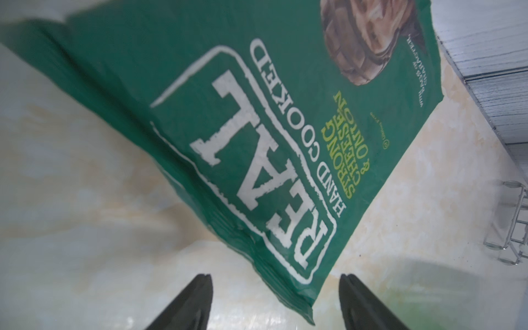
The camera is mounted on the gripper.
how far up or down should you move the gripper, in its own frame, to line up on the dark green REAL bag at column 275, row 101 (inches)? up: 2.9 inches
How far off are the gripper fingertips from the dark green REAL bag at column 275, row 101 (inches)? 3.5 inches
